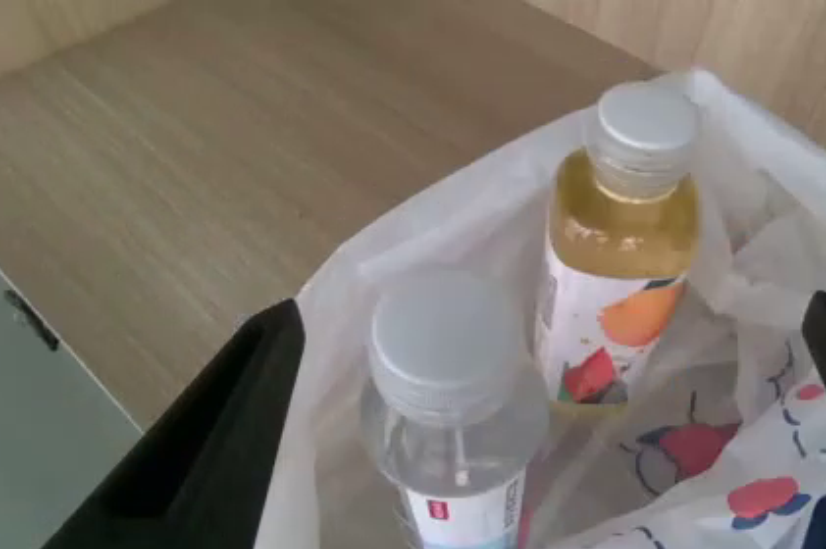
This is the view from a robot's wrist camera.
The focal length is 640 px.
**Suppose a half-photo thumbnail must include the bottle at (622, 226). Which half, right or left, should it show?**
Right.

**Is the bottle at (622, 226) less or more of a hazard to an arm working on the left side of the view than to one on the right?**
Less.

